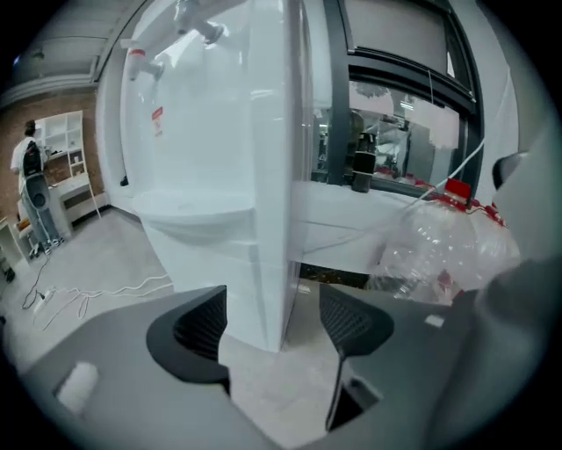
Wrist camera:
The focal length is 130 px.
Which one is closer to the lens, the spot at pixel (322, 185) or the spot at pixel (262, 116), in this image?
Answer: The spot at pixel (262, 116)
Report the depth value at the spot at pixel (239, 173). In m, please.
Answer: Roughly 0.110m
What's the camera's distance to the spot at pixel (350, 278) (m)?
Answer: Roughly 0.487m
am i right that the spot at pixel (364, 114) is further from camera than the spot at pixel (260, 130)
Answer: Yes
